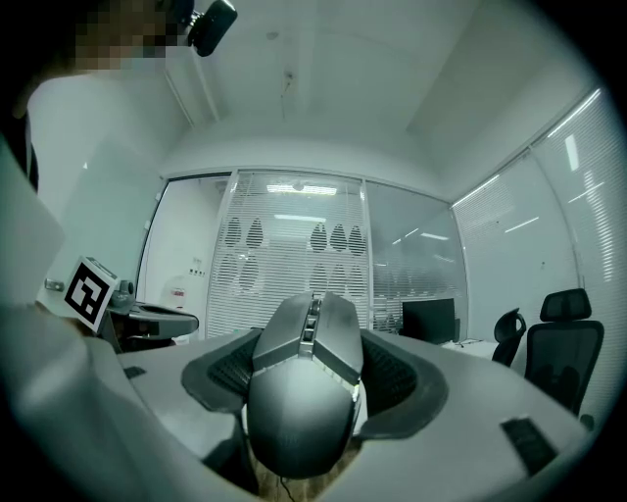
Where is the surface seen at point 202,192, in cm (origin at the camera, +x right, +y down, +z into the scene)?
(-115.0, -62.5, 124.2)

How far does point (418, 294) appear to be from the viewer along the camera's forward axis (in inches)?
43.79

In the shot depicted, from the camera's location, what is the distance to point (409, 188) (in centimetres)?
134.7

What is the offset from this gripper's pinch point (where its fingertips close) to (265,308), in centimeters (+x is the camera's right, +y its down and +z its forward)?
(-34.5, 33.5, 88.0)

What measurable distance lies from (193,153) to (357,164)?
5.865 ft

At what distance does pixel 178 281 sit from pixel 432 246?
245.5cm

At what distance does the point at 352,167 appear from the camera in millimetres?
1329

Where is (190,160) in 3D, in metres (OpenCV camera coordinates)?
(-1.329, -1.000, 1.151)

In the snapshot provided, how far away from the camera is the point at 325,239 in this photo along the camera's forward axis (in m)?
1.175

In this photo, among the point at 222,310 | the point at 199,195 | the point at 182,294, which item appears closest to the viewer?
the point at 222,310

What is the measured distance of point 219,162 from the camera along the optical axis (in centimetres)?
117.8

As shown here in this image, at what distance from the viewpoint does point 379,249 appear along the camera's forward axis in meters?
1.174

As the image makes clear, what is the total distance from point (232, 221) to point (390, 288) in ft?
4.586

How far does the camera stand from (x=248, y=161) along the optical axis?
121.1cm

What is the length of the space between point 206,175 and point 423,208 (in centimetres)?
225.8

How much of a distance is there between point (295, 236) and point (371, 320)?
857 millimetres

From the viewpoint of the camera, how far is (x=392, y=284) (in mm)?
1113

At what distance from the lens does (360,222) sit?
4.059 ft

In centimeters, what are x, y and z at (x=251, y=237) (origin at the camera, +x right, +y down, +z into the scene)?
(-49.7, -12.4, 110.6)

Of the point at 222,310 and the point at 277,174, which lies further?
the point at 277,174

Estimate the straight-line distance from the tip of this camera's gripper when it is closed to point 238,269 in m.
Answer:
1.086

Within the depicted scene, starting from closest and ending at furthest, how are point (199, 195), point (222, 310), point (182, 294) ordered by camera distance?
point (222, 310)
point (182, 294)
point (199, 195)

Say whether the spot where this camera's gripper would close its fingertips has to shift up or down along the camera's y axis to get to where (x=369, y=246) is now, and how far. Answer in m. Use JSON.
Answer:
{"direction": "up", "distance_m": 0.109}

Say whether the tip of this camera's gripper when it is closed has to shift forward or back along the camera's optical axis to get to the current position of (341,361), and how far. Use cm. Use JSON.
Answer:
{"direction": "back", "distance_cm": 3.7}

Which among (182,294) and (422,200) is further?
(422,200)

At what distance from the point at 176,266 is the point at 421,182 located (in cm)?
273.1
